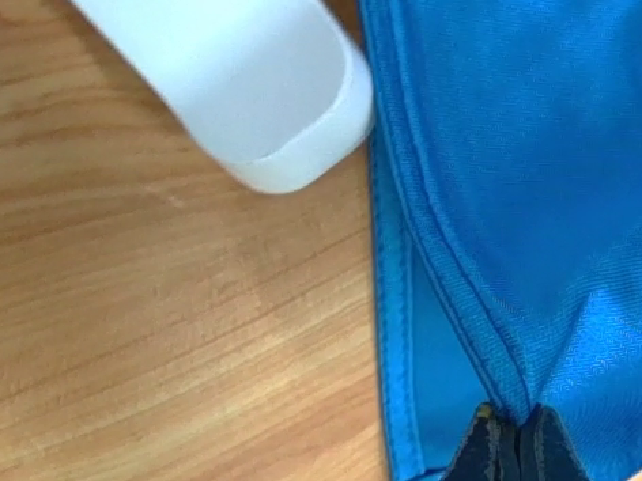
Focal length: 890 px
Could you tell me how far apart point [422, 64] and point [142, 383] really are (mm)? My estimate is 89 mm.
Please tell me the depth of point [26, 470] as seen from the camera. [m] Approximately 0.196 m.
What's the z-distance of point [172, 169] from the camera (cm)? Looks like 18.0 cm.
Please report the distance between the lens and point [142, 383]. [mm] Depth: 196 mm.
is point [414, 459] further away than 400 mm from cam no
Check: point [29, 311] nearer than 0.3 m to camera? yes
